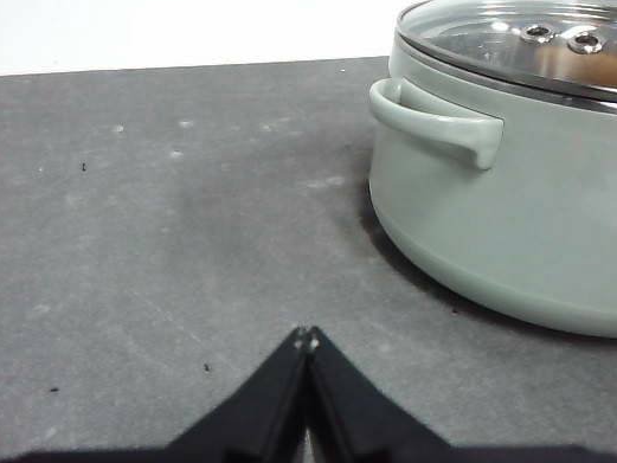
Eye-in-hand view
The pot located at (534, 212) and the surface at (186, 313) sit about 18.9 cm from each other.
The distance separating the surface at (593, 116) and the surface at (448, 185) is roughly 7.1 cm.
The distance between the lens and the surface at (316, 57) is 75.3 cm.
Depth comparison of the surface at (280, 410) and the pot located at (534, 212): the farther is the pot located at (534, 212).
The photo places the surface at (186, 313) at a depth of 30.2 cm.
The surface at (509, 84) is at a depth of 23.6 cm.
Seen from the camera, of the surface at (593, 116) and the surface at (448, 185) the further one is the surface at (448, 185).
